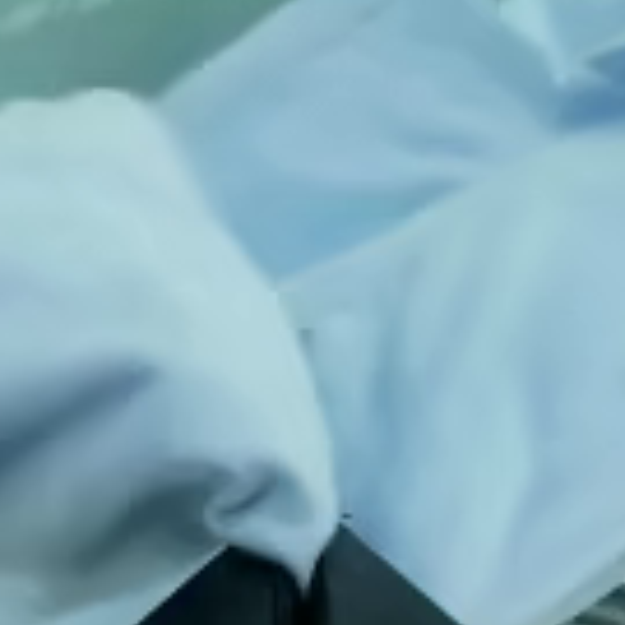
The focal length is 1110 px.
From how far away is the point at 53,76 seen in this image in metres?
0.467

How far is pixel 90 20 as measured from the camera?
47.7cm

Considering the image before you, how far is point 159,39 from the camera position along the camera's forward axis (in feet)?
1.604

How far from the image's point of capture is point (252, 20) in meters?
0.507
